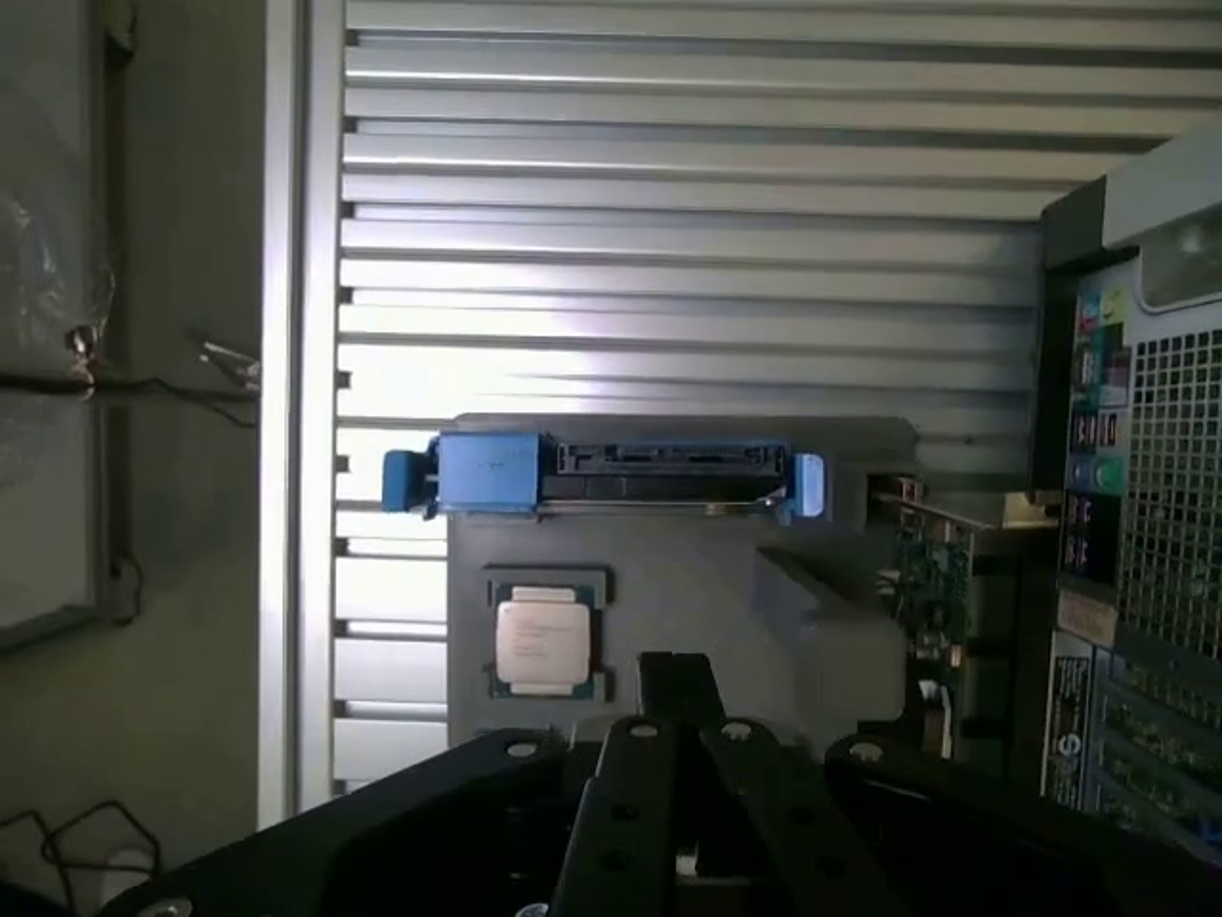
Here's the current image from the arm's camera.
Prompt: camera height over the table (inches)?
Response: 14.1 inches

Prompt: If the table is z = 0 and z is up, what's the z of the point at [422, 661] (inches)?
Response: 0.0 inches

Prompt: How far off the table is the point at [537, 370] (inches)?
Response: 0.0 inches

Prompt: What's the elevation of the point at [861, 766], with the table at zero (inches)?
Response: 10.0 inches

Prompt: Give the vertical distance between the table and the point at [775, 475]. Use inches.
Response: 6.1 inches

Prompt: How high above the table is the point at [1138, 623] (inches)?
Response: 2.8 inches

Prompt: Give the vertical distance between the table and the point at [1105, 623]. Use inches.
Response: 2.1 inches

